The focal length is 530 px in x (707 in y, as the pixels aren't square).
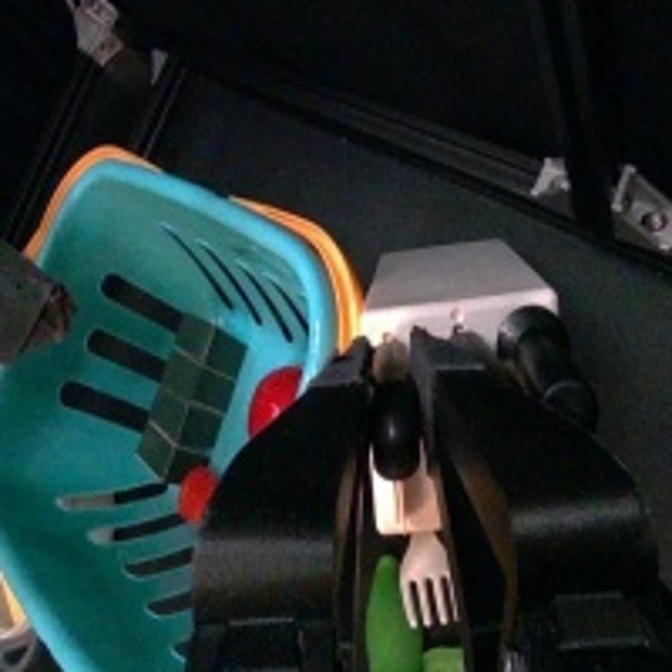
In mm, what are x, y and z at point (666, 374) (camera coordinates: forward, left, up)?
(263, -170, -15)

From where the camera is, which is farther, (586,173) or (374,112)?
(374,112)

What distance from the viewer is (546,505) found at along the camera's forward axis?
0.073m

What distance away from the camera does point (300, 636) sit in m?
0.072

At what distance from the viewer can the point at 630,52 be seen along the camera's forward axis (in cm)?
20.0

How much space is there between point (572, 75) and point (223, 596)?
0.669 feet

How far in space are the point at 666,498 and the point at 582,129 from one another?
141mm

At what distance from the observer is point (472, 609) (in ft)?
0.342

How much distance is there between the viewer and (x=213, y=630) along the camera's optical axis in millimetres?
73

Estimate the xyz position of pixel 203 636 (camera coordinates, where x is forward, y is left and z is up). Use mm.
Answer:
(73, 18, -30)

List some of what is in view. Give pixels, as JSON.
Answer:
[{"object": "white fork", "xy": [421, 582]}]

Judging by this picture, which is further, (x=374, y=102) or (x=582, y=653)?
(x=374, y=102)

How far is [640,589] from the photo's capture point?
0.070m

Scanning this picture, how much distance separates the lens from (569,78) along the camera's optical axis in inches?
8.24

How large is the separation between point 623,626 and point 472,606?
0.130 feet

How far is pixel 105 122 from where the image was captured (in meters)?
0.626

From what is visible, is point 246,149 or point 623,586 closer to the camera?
point 623,586
